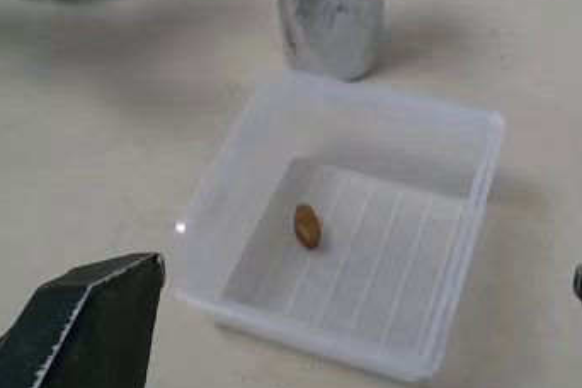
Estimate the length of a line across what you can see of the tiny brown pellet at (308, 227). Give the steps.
Real size ≈ 1.9 cm
Opposite edges: (308, 205), (308, 249)
Size in the image = 249 - 205 = 44 px
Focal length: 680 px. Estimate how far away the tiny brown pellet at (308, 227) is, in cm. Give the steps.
Depth = focal length * real size / size in the image = 680 * 1.9 / 44 = 29.4 cm
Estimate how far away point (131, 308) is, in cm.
8.9
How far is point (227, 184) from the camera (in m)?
0.301
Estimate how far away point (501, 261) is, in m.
0.268
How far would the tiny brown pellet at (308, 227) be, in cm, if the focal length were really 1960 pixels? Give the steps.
Depth = focal length * real size / size in the image = 1960 * 1.9 / 44 = 84.6 cm
